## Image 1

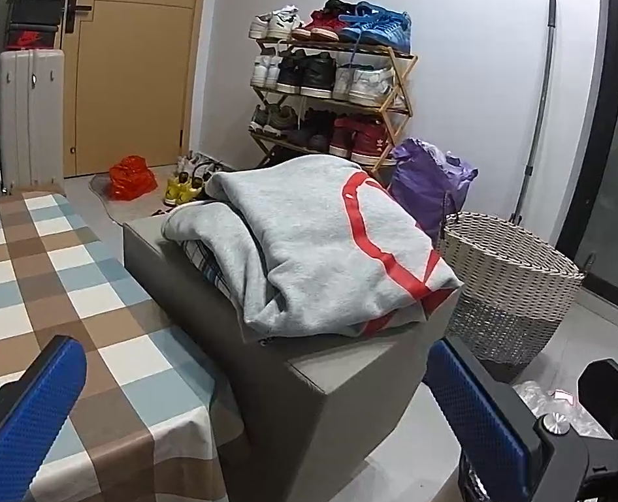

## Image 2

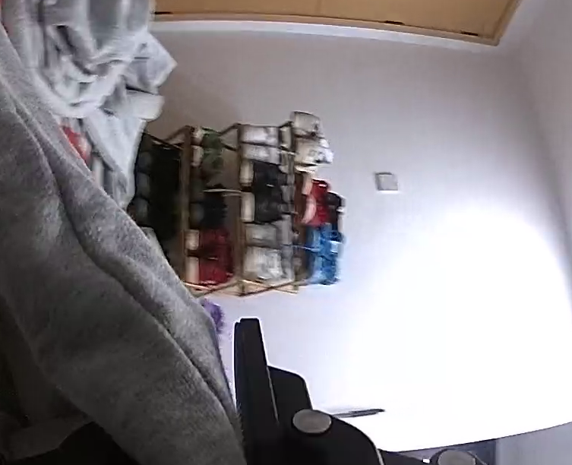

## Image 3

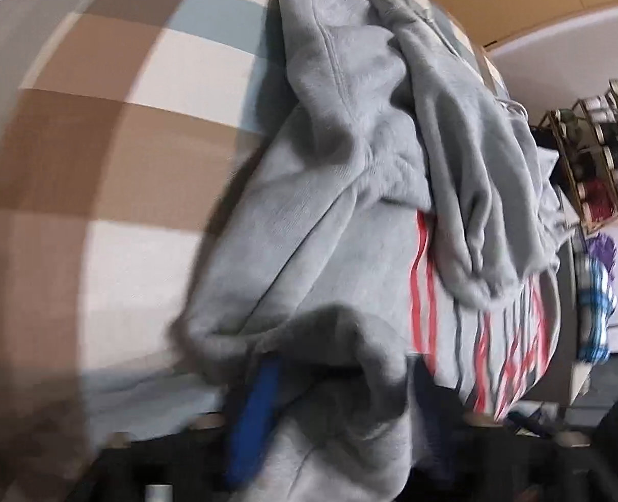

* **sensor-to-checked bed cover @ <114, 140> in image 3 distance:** 11.6 centimeters
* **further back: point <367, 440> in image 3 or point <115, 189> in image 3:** point <115, 189> in image 3
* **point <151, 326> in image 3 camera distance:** 11.4 centimeters
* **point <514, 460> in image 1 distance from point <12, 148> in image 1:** 170.0 centimeters
